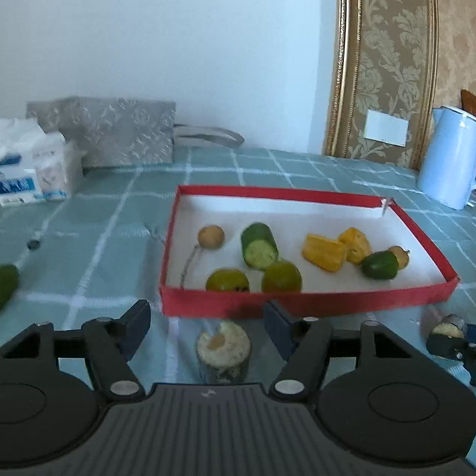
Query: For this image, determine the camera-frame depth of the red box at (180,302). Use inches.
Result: Approx. 8.2 inches.
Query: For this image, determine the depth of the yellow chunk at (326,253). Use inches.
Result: Approx. 10.6 inches.
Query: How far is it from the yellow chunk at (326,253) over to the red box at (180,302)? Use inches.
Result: Approx. 6.2 inches.
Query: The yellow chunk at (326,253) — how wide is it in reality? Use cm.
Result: Approx. 3.1 centimetres.
